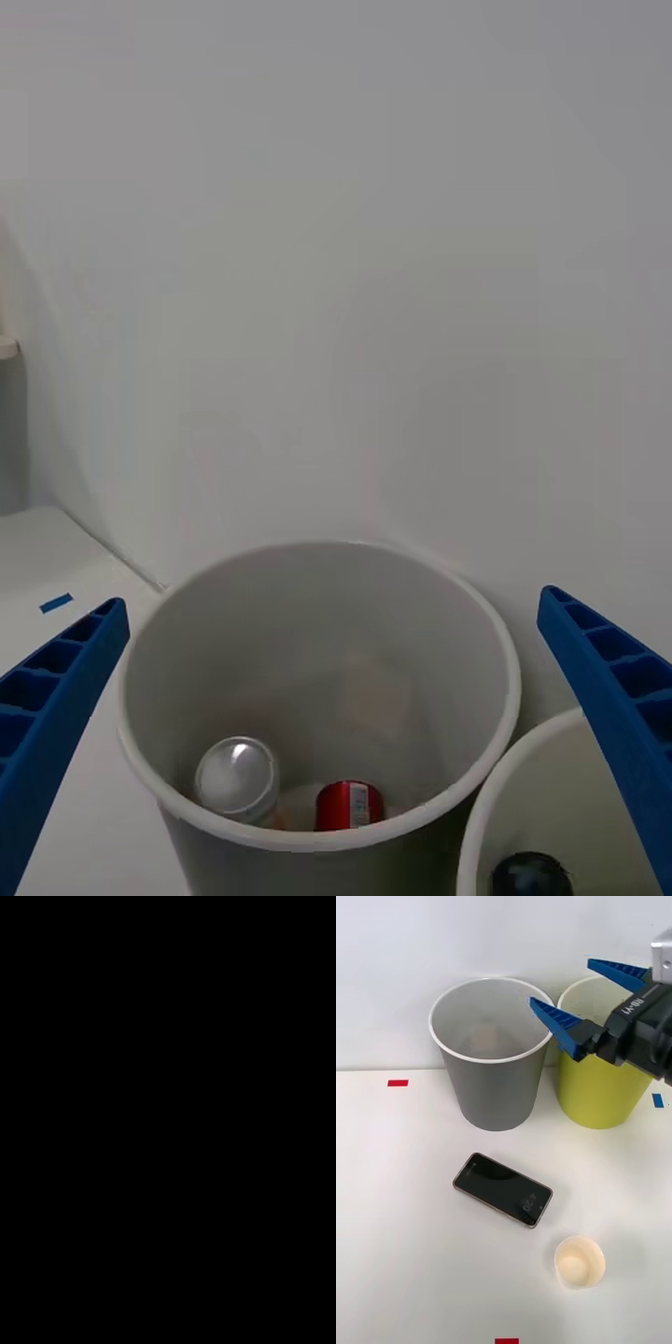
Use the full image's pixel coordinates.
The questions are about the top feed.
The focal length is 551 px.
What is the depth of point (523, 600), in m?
0.32
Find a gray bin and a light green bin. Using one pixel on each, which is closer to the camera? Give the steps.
Gray bin: pixel (322, 659), depth ≈ 40.2 cm
Light green bin: pixel (559, 784), depth ≈ 23.9 cm
Compare the depths: 23.9 < 40.2
Closer to the camera: light green bin
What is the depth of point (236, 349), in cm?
45.4
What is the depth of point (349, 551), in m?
0.38
